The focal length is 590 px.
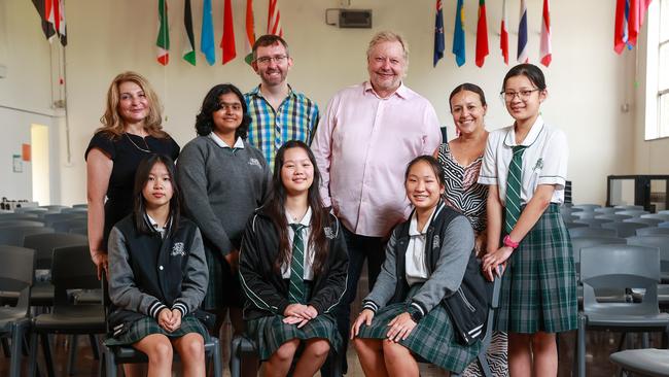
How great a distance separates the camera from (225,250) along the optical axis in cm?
262

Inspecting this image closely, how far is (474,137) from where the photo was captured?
8.98 ft

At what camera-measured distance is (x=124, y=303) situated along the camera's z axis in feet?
7.95

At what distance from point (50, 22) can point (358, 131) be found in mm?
8573

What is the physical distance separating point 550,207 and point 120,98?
195 cm

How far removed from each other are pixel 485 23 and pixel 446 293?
10.0 m

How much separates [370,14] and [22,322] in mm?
10324

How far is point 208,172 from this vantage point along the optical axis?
2615 millimetres

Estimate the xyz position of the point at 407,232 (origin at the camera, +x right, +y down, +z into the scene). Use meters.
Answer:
(0.31, 0.19, 2.54)

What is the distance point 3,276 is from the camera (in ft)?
10.4

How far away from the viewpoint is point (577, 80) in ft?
40.1

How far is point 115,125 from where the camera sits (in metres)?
2.67

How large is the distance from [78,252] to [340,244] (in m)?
1.53

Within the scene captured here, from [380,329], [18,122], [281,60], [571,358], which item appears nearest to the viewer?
[380,329]

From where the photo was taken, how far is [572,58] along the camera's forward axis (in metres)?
12.2

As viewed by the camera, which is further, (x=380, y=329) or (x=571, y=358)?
(x=571, y=358)

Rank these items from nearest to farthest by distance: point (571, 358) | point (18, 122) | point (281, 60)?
1. point (281, 60)
2. point (571, 358)
3. point (18, 122)

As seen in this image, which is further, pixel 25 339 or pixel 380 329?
pixel 25 339

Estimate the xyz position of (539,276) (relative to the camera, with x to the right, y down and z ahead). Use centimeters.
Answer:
(87, 37, 250)

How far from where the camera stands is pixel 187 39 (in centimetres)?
1193

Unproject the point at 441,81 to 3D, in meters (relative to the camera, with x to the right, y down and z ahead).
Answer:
(2.18, -2.18, 12.12)

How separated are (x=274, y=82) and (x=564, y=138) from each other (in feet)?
4.41
